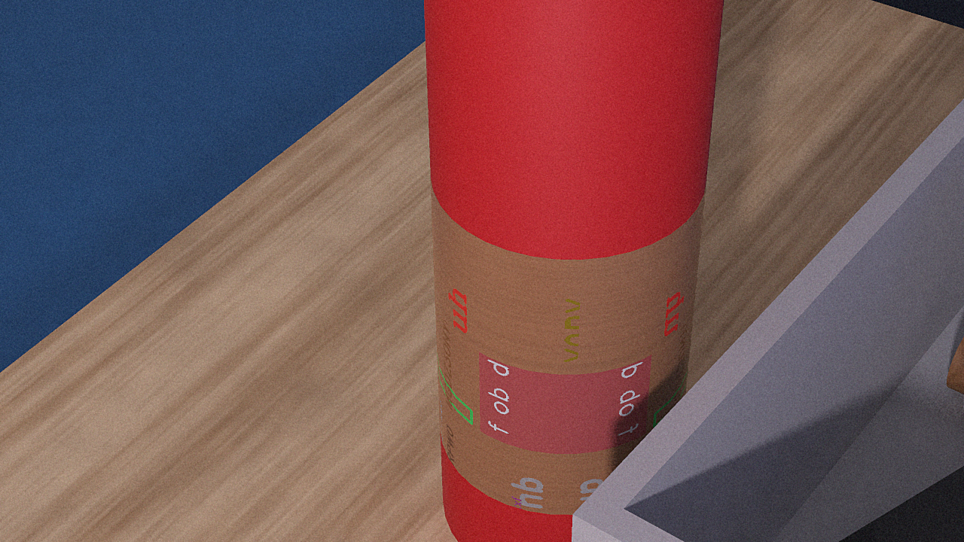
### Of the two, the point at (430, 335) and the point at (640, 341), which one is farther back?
the point at (430, 335)

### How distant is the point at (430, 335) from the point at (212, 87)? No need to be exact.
1379 millimetres

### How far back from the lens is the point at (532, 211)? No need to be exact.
487 millimetres

